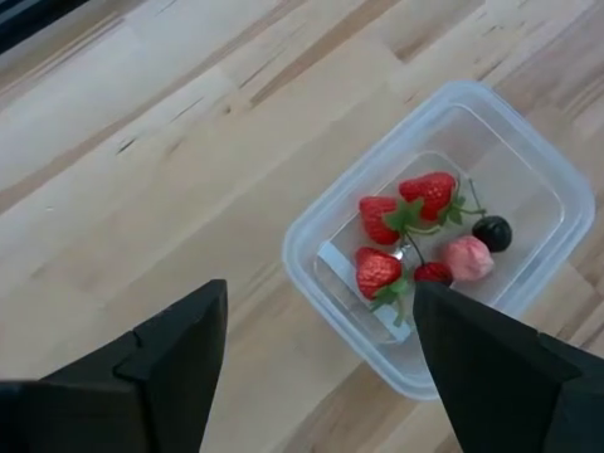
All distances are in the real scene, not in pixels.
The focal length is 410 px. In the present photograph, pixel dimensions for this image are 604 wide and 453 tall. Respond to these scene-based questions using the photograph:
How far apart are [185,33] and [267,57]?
0.06 metres

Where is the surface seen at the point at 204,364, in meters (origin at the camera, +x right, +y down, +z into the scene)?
(-0.020, 0.029, 0.084)

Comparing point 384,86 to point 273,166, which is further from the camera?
point 384,86

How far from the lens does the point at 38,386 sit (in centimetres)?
3.6

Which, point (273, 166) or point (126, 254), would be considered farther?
point (273, 166)

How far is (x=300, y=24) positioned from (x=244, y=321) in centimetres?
22.4

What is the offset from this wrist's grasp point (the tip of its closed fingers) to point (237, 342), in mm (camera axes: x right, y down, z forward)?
(-49, 54, 149)

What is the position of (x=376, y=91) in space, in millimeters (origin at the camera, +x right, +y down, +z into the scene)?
(56, -102, 308)

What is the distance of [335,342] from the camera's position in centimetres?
26.6

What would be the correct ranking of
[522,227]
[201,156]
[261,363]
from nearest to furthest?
1. [261,363]
2. [201,156]
3. [522,227]

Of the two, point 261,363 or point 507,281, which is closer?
point 261,363

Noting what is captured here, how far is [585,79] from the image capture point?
33.5cm

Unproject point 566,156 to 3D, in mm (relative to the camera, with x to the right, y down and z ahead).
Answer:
(205, -54, 318)

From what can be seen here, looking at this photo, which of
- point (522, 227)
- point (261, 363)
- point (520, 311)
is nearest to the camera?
point (520, 311)

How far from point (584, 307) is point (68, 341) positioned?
0.35 metres

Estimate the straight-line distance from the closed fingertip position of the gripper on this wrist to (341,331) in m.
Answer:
0.12

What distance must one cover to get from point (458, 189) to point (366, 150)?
7.3cm

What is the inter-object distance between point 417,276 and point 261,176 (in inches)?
4.91

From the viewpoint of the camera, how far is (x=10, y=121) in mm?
267

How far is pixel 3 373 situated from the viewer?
23.6 centimetres

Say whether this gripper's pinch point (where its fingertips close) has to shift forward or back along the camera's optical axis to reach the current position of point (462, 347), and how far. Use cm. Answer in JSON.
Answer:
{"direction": "back", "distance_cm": 2.6}

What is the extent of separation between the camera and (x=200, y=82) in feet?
0.95

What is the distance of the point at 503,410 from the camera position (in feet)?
0.23

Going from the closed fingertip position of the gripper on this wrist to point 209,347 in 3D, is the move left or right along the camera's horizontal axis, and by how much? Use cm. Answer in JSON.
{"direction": "left", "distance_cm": 2.7}

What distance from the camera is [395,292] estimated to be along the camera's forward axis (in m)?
0.25

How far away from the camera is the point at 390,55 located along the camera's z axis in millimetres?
316

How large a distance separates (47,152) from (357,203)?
21.2 centimetres
